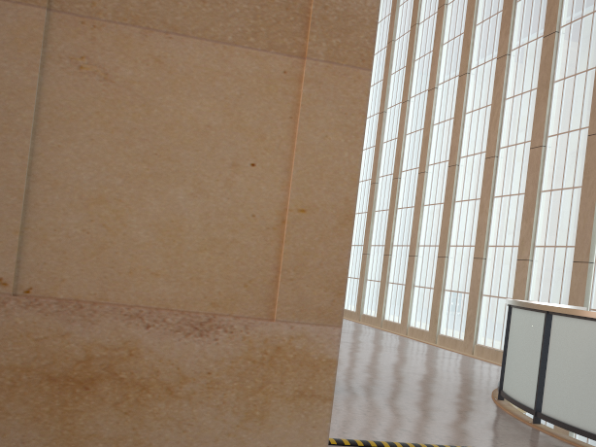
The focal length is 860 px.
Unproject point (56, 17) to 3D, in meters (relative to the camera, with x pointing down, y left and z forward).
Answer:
(-1.48, 1.74, 6.44)

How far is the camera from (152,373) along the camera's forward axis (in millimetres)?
6489

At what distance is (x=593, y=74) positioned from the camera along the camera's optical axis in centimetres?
2384

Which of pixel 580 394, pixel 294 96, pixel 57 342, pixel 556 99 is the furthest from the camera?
pixel 556 99

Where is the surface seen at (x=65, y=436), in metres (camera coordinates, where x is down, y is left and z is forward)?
(1.56, 1.70, 6.34)

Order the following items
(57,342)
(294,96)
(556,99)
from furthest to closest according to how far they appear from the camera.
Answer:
(556,99), (294,96), (57,342)

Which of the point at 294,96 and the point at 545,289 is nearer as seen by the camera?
the point at 294,96

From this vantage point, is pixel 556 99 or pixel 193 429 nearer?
pixel 193 429

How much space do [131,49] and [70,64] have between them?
45 cm

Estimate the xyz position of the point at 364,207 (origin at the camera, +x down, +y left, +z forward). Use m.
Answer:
(-0.81, -3.40, 43.67)

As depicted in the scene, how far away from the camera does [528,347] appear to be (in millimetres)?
13018

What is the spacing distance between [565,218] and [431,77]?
13.5 meters

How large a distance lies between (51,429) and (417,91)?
33.3 meters

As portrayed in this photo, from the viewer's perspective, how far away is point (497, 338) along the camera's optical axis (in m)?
27.3

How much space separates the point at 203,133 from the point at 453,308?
83.8 feet

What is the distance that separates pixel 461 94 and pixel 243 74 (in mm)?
27082

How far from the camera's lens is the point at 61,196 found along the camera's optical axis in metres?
6.41

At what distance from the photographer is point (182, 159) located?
6611 millimetres

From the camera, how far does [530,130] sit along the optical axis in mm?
27088

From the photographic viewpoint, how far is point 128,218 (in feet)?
21.4

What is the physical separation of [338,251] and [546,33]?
22.0 meters

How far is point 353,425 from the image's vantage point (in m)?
10.7

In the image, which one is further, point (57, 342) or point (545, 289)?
point (545, 289)
